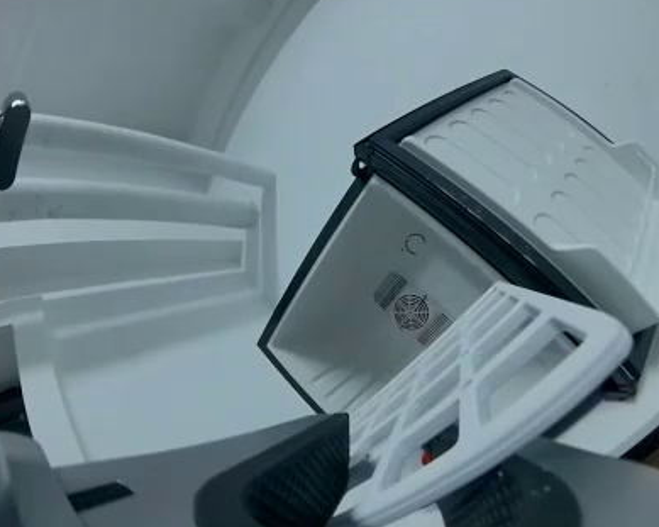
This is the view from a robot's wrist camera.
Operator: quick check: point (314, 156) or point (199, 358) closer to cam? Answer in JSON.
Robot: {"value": "point (199, 358)"}
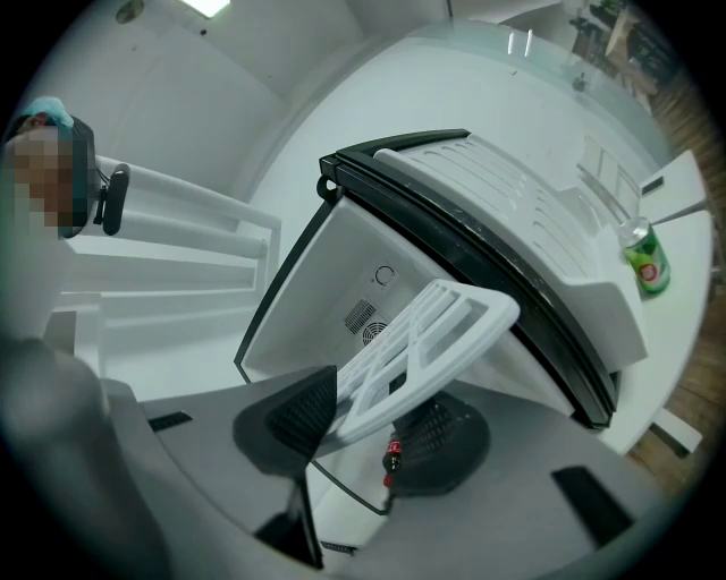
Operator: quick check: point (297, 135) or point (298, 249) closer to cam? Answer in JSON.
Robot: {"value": "point (298, 249)"}
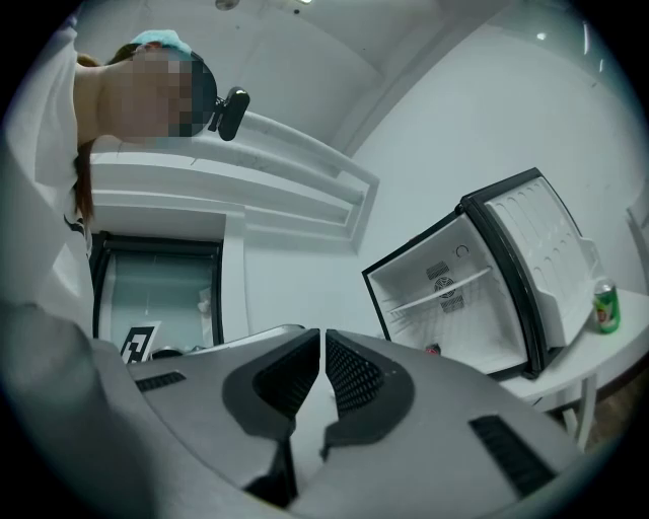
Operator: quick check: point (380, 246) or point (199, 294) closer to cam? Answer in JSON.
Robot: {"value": "point (199, 294)"}
